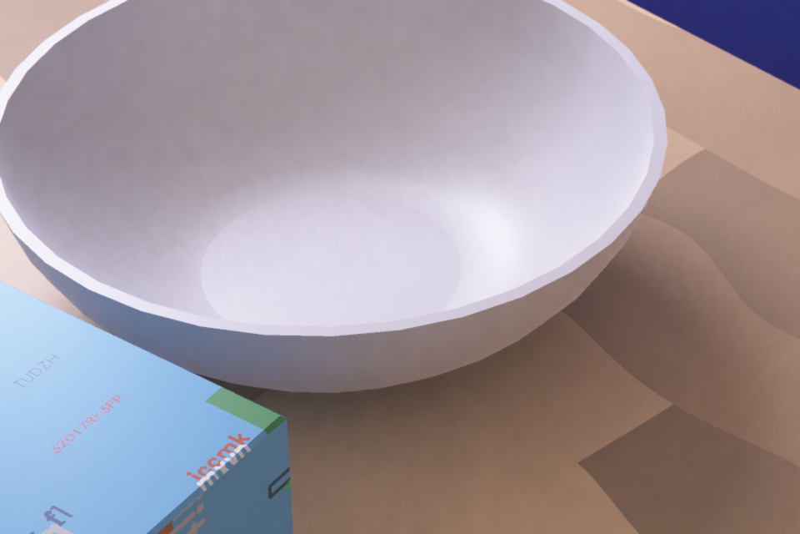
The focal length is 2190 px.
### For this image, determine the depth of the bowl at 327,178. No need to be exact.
The bowl at 327,178 sits about 54 cm away.

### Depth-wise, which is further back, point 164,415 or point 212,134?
Looks like point 212,134.

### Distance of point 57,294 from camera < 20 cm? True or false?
False

